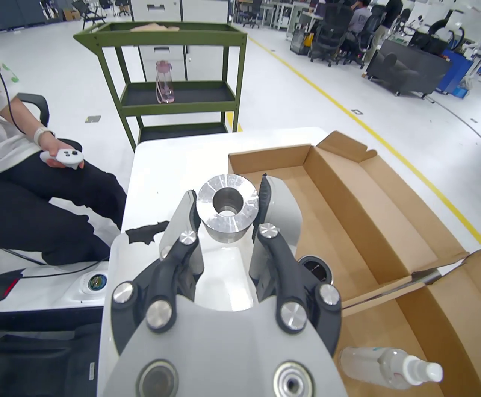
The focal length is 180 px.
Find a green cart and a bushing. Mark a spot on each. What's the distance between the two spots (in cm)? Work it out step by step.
Green cart: pixel (200, 106), depth ≈ 97.9 cm
Bushing: pixel (227, 221), depth ≈ 10.5 cm
Offset across the image ≈ 50.8 cm
Depth offset = 97.9 − 10.5 = 87.4 cm
Total distance = √(offset across the image² + depth offset²) = √(50.8² + 87.4²) = 101.1 cm
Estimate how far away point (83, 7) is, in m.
3.314
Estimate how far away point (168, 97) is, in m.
1.024
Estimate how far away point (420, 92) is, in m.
2.265
